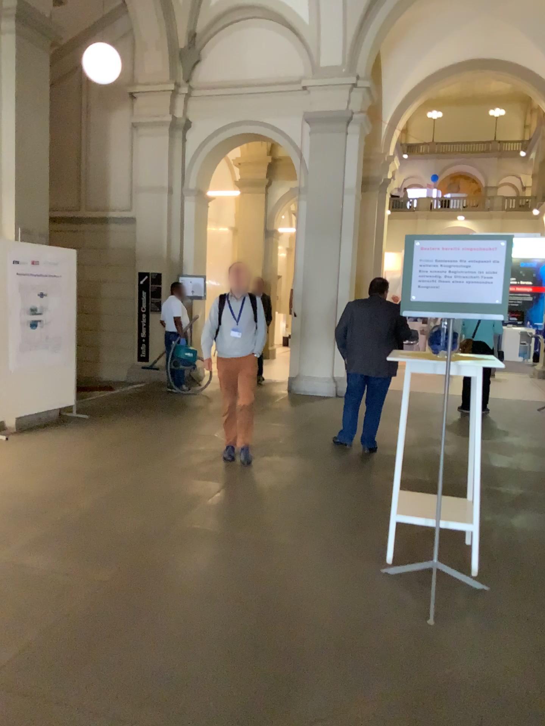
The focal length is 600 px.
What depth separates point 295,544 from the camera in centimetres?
360

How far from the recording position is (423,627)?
9.02ft

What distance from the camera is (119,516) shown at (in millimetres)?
3918

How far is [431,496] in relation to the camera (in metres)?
3.70

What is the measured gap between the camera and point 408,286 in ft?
9.87

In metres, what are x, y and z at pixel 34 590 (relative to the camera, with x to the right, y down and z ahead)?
(-1.17, 1.12, 2.93)

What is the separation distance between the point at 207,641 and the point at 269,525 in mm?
1368

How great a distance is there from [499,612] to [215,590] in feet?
4.54

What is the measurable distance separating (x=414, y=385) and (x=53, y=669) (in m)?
2.13

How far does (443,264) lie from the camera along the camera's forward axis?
293 cm

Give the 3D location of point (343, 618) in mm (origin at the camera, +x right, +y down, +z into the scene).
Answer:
(324, 1196, 2791)

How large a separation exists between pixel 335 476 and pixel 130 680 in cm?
289

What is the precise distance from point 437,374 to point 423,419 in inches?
15.2

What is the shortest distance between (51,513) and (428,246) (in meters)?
2.87

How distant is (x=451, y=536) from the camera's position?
3.74 m

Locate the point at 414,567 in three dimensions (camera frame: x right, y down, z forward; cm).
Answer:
(78, 114, 332)

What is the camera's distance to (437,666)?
2459 millimetres

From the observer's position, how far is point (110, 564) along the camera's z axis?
3.22 m
